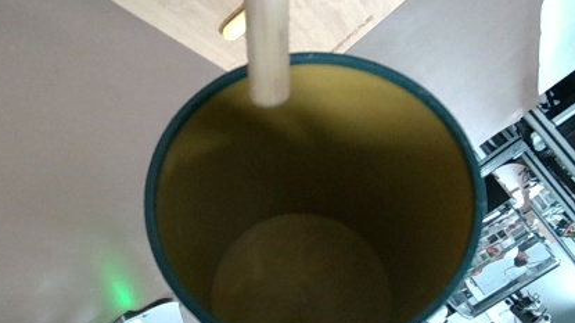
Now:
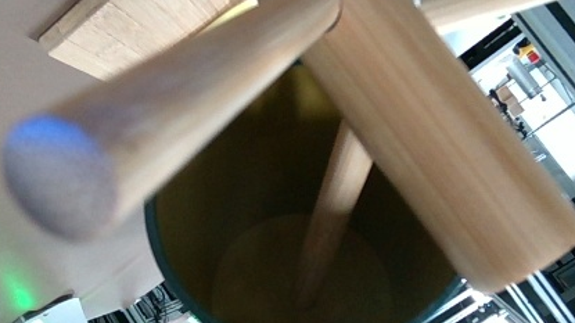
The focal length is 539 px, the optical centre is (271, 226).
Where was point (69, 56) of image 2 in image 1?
[133, 2]
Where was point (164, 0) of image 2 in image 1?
out of view
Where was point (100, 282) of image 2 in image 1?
hidden
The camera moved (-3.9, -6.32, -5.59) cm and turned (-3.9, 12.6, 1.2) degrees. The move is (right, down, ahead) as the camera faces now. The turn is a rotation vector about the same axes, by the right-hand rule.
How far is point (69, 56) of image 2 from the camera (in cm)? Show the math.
Same point in image 1: (133, 2)
Lens distortion: small
Corrected for the turn = (133, 2) rotated by (3.9, -12.6, -1.2) degrees = (-16, -60)
Parallax in y = -60 − 56 = -116 px
Pixels from centre = -60 − 226 = -286 px
Depth = (focal length × move down − pixels from centre × move ahead) ÷ parallax = (539 × (-6.32) − (-286) × (-5.59)) ÷ (-116) = (-3406.48 − 1598.74) ÷ (-116) = -5005.22 ÷ (-116) = 43.1 cm
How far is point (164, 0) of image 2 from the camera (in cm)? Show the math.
Same point in image 1: out of view, so can't triangulate
Estimated depth ≈ 44.4 cm
